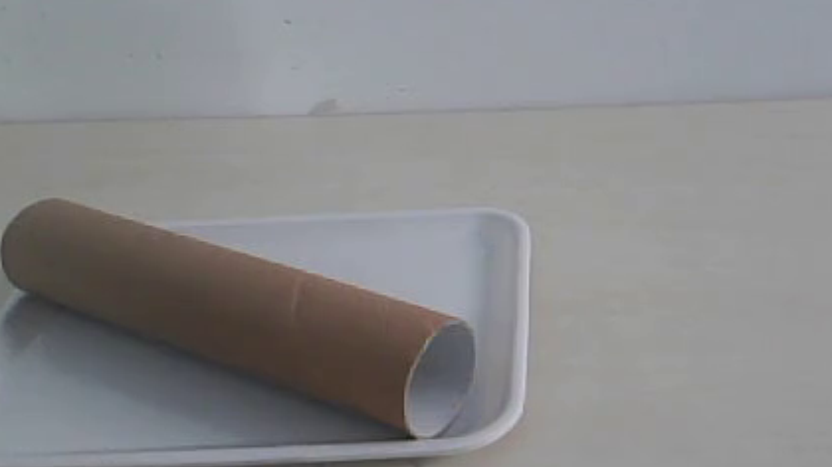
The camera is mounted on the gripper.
If the right half of the photo were blacked out, could you still see the tube? Yes.
Is the tube most distant from the left or right edge of the photo? Right.
